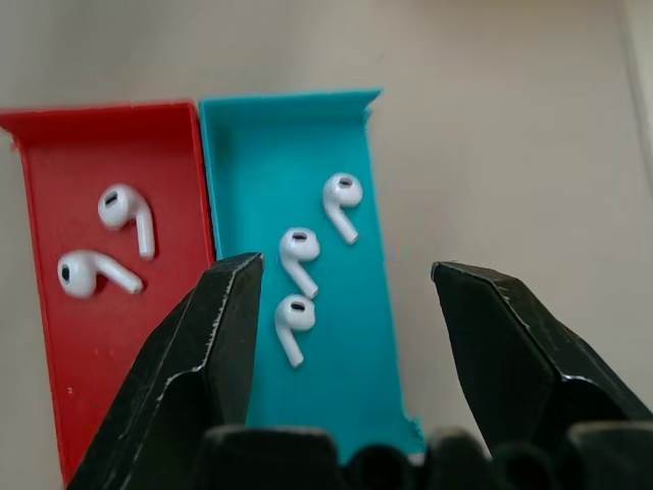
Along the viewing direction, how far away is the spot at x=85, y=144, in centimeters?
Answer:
Depth: 16.3cm.
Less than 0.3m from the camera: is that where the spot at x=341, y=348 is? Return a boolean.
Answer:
True
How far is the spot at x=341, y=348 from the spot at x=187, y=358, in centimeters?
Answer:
They're about 12.1cm apart.
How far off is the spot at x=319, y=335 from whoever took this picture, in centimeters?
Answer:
Estimated at 17.4cm.
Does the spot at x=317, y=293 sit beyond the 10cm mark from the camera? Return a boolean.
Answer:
True
